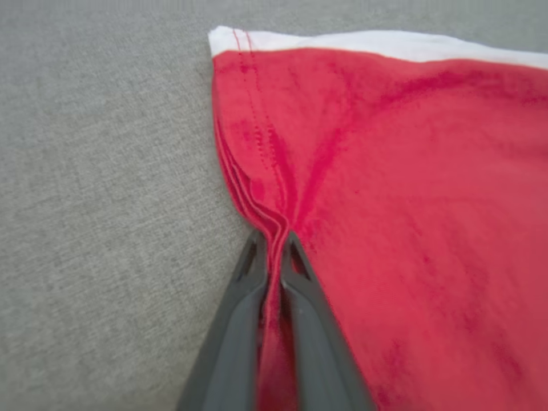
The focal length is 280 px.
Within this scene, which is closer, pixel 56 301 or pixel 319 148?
pixel 56 301

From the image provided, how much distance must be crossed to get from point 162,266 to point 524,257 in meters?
0.13

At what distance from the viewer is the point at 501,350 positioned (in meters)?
0.09

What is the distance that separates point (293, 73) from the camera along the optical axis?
0.13 meters

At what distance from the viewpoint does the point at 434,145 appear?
0.12 meters

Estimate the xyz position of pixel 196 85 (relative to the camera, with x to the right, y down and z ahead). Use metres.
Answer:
(-0.036, -0.056, 0.129)

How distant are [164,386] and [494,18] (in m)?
0.30

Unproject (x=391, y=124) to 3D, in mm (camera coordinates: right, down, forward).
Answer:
(52, -36, 122)

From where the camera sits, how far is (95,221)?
10.0 centimetres

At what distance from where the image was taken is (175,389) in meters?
0.08

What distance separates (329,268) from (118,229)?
0.07m

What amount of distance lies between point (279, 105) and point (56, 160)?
9.2 centimetres

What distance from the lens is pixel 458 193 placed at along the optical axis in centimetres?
10.9

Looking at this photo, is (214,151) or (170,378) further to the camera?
(214,151)

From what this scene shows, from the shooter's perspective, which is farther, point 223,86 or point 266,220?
point 223,86

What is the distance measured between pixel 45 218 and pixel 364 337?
11.5 cm

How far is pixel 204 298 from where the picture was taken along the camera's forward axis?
94 millimetres

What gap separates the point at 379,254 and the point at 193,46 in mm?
132

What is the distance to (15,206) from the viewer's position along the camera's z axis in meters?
0.10

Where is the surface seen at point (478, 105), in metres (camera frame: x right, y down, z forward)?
(0.098, -0.048, 0.129)

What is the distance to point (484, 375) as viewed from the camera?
8.6 cm
